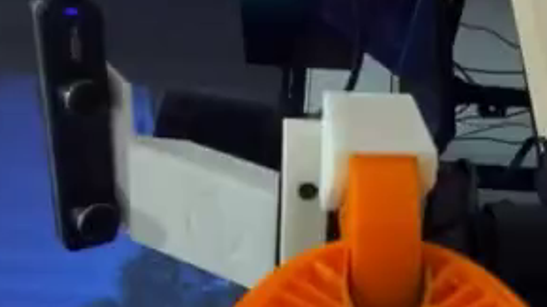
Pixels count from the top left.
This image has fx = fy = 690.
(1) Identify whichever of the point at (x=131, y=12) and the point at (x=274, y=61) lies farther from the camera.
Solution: My answer is the point at (x=131, y=12).
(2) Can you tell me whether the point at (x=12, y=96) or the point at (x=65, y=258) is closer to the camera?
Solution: The point at (x=65, y=258), I think.
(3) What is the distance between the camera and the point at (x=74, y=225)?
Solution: Approximately 1.1 ft.
